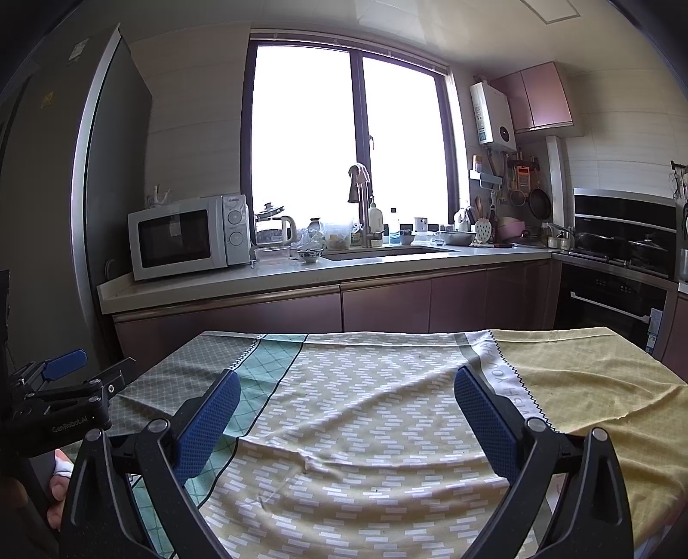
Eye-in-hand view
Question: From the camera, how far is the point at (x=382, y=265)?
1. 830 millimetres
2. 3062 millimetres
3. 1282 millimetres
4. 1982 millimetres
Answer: 1

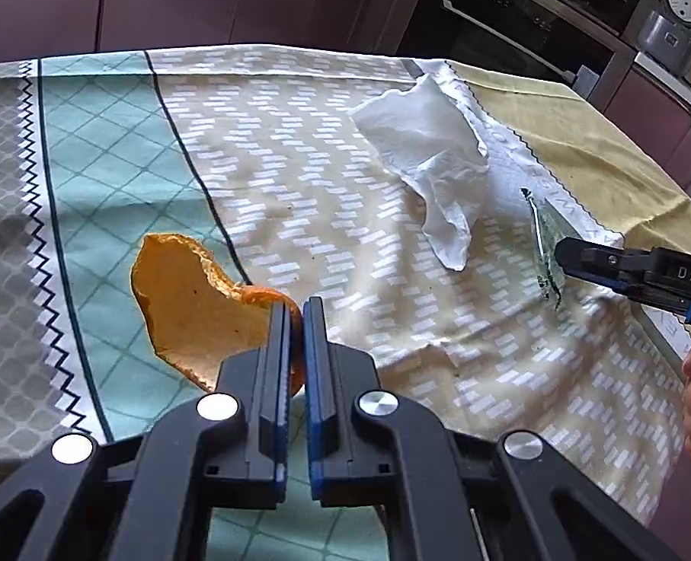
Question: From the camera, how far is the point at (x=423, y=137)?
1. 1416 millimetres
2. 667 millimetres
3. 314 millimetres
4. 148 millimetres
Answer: 3

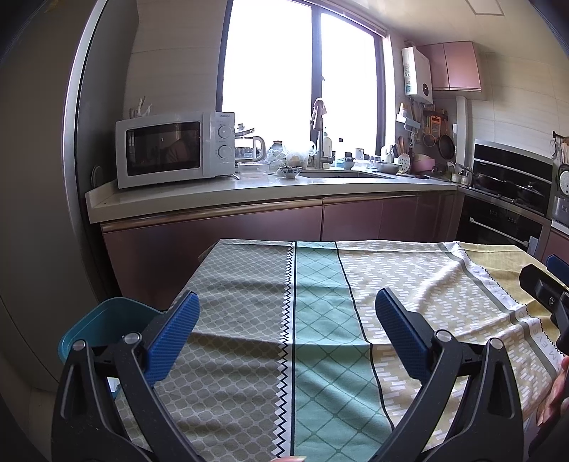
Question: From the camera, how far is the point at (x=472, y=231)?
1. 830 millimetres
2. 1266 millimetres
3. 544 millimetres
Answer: 2

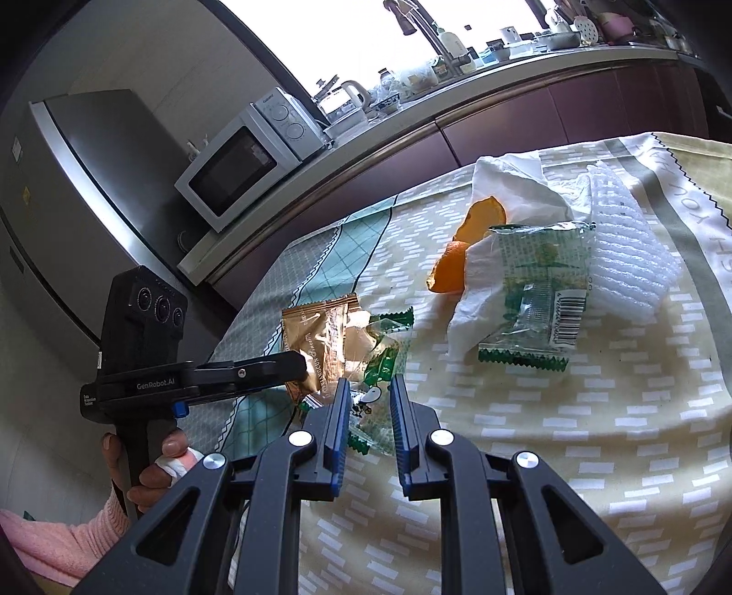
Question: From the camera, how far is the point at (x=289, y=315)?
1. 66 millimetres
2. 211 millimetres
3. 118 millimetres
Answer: 2

